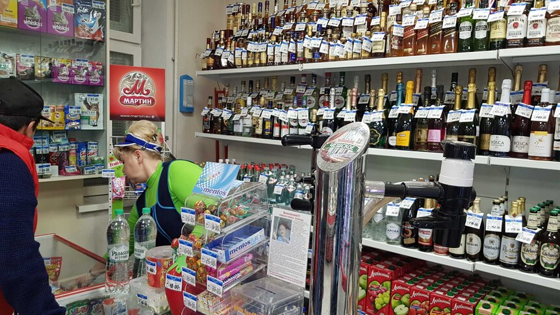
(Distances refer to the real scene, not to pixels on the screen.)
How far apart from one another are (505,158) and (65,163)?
293cm

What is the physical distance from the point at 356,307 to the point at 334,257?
10cm

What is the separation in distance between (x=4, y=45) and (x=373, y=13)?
2542 millimetres

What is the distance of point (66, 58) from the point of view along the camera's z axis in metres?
3.03

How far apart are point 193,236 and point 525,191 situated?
75.5 inches

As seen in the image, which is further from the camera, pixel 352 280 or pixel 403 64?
pixel 403 64

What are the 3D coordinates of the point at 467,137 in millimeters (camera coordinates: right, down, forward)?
(983, -106, 2084)

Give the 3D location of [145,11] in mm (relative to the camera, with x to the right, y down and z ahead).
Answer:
(-1316, -1427, 3879)

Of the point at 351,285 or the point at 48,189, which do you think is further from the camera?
the point at 48,189

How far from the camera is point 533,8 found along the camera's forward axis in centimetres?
185

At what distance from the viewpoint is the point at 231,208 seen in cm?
123

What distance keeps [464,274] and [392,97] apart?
1.16 meters

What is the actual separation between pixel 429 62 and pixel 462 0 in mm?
348

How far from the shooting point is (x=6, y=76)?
2.72 meters

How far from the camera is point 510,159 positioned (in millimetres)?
1862

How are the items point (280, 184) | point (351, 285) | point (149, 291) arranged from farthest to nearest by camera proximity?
point (280, 184) → point (149, 291) → point (351, 285)

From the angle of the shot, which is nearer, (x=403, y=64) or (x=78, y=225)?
(x=403, y=64)

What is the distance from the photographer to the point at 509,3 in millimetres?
1979

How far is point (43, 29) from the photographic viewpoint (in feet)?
9.46

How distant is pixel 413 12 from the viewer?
7.38 feet

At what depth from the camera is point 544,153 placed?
183 cm

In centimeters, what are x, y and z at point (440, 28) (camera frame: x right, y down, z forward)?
(86, -69, 212)

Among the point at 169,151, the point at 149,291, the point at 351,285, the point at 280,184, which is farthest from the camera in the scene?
the point at 169,151
